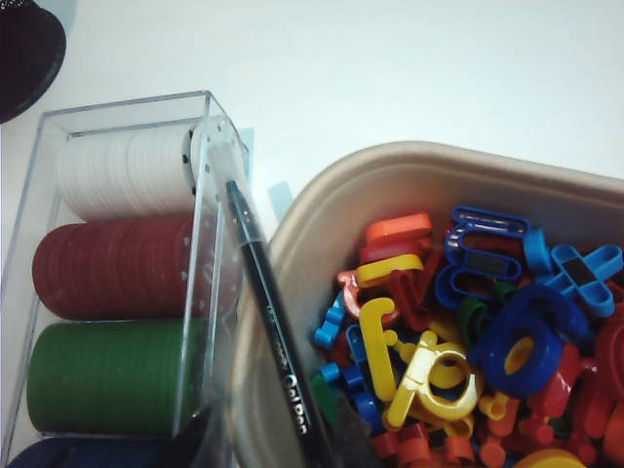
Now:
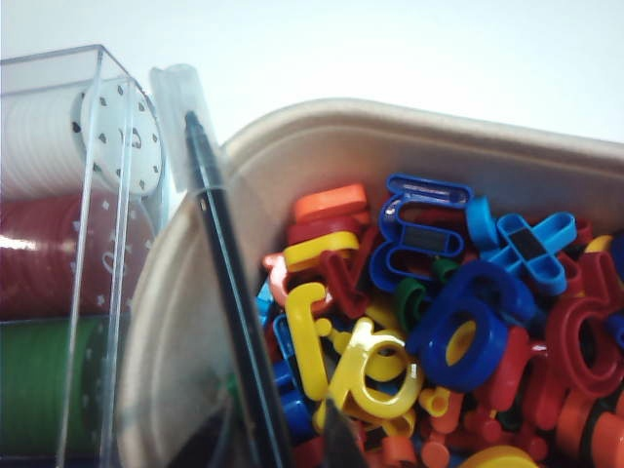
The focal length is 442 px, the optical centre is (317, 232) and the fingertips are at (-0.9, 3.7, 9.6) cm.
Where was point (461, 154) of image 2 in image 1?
[521, 191]
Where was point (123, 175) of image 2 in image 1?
[221, 199]
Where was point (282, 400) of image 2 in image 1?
[357, 398]
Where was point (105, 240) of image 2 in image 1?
[206, 254]
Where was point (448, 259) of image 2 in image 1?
[506, 282]
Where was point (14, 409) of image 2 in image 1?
[133, 391]
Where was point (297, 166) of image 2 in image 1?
[372, 196]
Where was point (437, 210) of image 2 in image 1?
[496, 238]
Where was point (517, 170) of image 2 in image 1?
[570, 206]
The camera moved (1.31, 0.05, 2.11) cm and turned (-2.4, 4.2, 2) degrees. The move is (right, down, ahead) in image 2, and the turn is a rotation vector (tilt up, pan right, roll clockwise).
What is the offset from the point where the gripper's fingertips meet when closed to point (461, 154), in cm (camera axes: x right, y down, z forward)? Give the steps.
Same point in image 1: (521, 191)
Lens distortion: small
With the camera's turn undone = (521, 191) rotated by (2.4, -4.2, -2) degrees = (482, 167)
Shift in x = 482 - 461 = 21 px
Pixels from centre = 482 - 317 = 165 px
Depth = (focal length · move right - pixels from centre · move ahead) / shift = (442 · 1.31 - 165 · 2.11) / 21 = (579.02 - 348.15) / 21 = 230.87 / 21 = 11.0 cm
Right of the camera = (x - centre x) · depth / focal length = (461 - 317) · 11.0 / 442 = 3.6 cm
Down from the camera = (y - centre y) · depth / focal length = (154 - 232) · 11.0 / 442 = -1.9 cm
From the fingertips = (right, down, depth) - fingertips = (3.6, -1.9, 11.0) - (-0.9, 3.7, 9.6) = (4.5, -5.6, 1.4) cm
If I closed now, would that point be between the fingertips? no
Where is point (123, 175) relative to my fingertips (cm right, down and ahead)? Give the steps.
Same point in image 1: (221, 199)
Lens distortion: small
With the camera's turn undone = (221, 199) rotated by (2.4, -4.2, -2) degrees = (185, 184)
Shift in x = 185 - 123 = 62 px
Pixels from centre = 185 - 317 = -132 px
Depth = (focal length · move right - pixels from centre · move ahead) / shift = (442 · 1.31 - (-132) · 2.11) / 62 = (579.02 - (-278.52)) / 62 = 857.54 / 62 = 13.8 cm
Right of the camera = (x - centre x) · depth / focal length = (123 - 317) · 13.8 / 442 = -6.1 cm
Down from the camera = (y - centre y) · depth / focal length = (175 - 232) · 13.8 / 442 = -1.8 cm
From the fingertips = (right, down, depth) - fingertips = (-6.1, -1.8, 13.8) - (-0.9, 3.7, 9.6) = (-5.2, -5.5, 4.2) cm
If I closed now, would that point be between the fingertips? no
